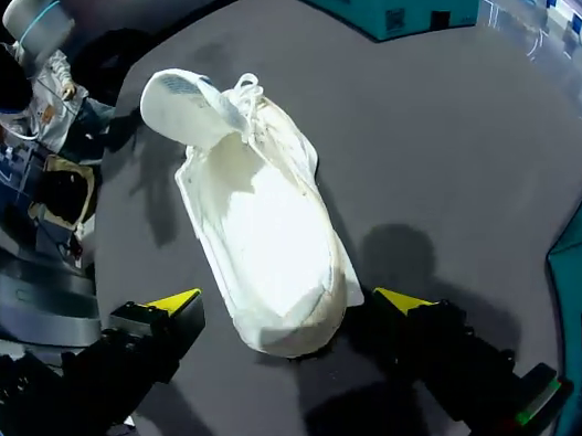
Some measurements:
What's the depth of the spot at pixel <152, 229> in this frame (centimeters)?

28.8 centimeters

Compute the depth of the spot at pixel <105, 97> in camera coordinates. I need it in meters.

1.688 meters

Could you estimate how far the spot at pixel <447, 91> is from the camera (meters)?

0.230 meters

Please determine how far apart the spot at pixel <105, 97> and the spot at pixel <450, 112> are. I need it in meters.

2.902 meters

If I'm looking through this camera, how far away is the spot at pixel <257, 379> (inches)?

7.6 inches

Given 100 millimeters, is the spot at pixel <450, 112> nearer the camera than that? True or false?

false

